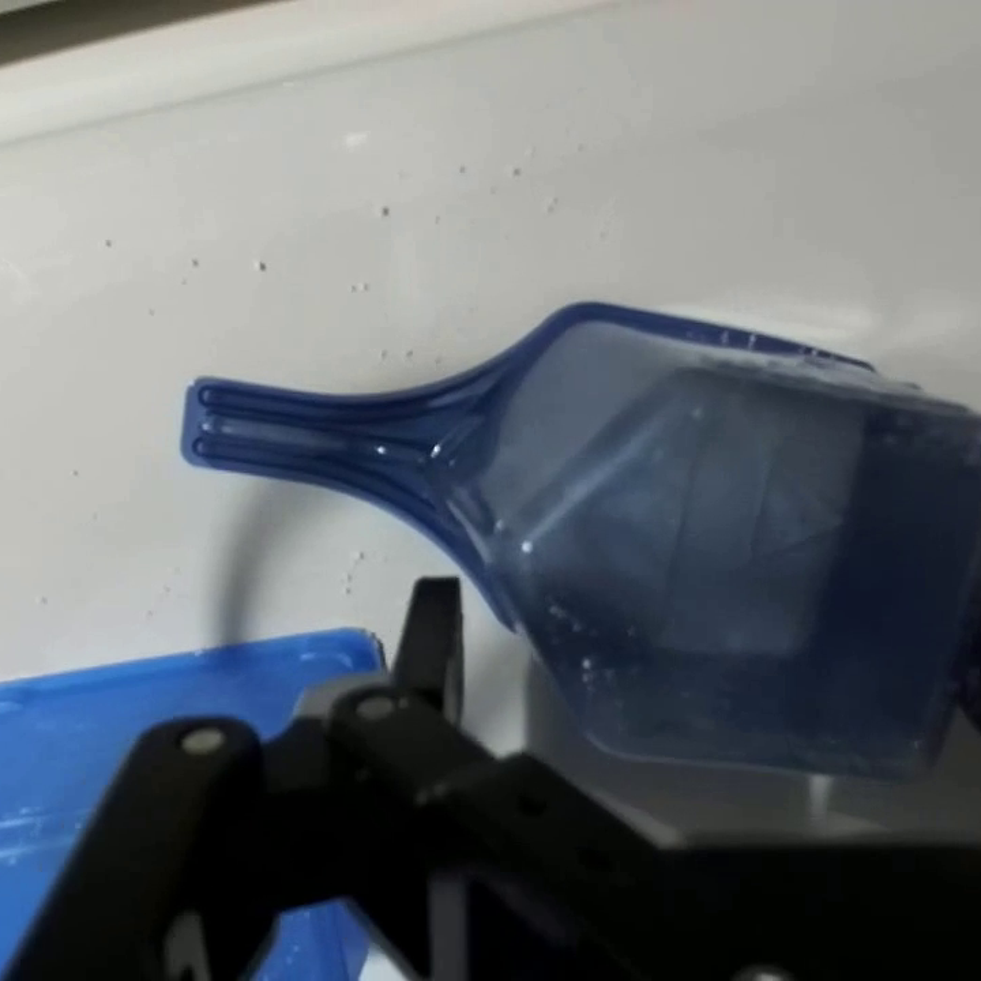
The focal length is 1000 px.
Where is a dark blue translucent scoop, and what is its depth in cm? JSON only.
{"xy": [740, 504], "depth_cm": 12.5}
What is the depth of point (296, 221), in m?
0.178
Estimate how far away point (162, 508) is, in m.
0.185
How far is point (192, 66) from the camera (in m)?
0.173
